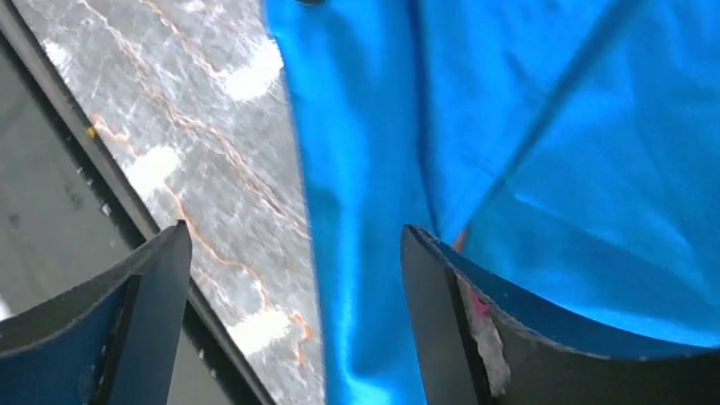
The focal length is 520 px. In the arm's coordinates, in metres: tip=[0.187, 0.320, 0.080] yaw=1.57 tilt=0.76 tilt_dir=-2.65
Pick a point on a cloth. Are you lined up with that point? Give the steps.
Cloth: pixel (508, 75)
Spot straight below the gripper: (340, 203)
Error right in the image ~ 0.051 m
Error up in the image ~ 0.045 m
Image right, in the arm's axes = (cos(yaw), sin(yaw)) = (cos(1.57), sin(1.57)) = (0.001, 1.000)
Image up, in the arm's axes = (-sin(yaw), cos(yaw)) = (-1.000, 0.001)
Move = error right * image right + error up * image up = 0.051 * (0.001, 1.000) + 0.045 * (-1.000, 0.001) = (-0.045, 0.051) m
New position = tip + move = (0.187, 0.320) + (-0.045, 0.051) = (0.142, 0.371) m
Length of the move = sqrt((-0.045)**2 + 0.051**2) = 0.068 m
Lined up (within 0.02 m)? 0.068 >= 0.02, so no
